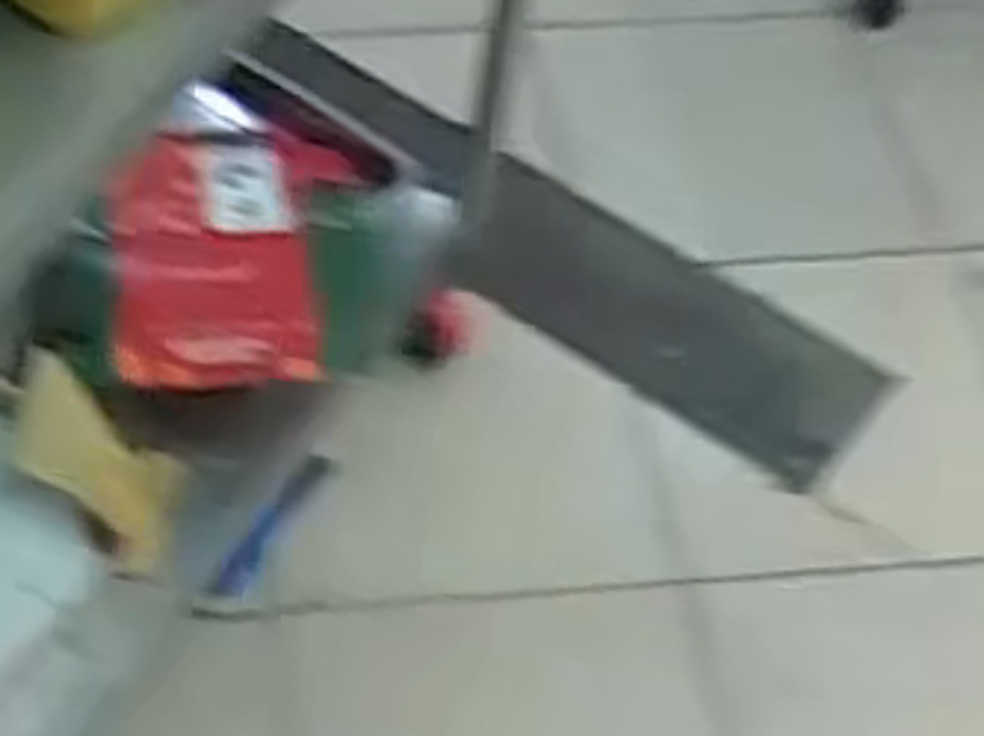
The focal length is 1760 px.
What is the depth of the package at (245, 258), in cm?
159.5
